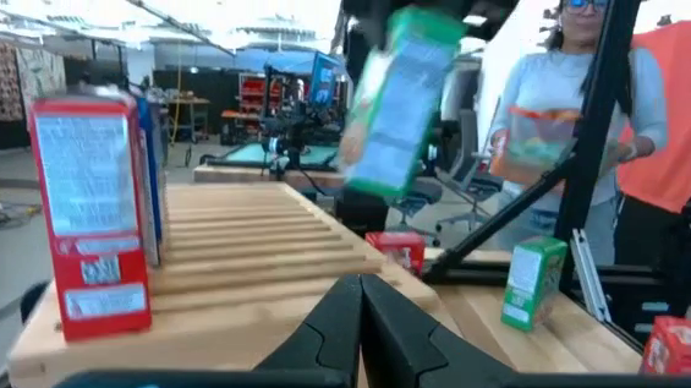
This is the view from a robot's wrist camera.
the green cereal box located at column 539, row 252 actual length - 13.3 centimetres
camera depth of the green cereal box located at column 539, row 252 - 52.1 centimetres
